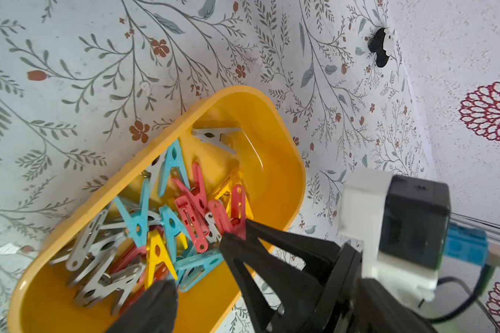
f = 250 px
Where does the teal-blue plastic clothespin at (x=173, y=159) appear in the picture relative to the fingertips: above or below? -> above
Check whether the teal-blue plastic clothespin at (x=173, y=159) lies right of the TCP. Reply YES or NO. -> NO
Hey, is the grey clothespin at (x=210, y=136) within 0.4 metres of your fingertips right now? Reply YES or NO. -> YES
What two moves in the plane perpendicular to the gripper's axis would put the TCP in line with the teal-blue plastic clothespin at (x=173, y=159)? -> 0.095 metres to the left; 0.030 metres down
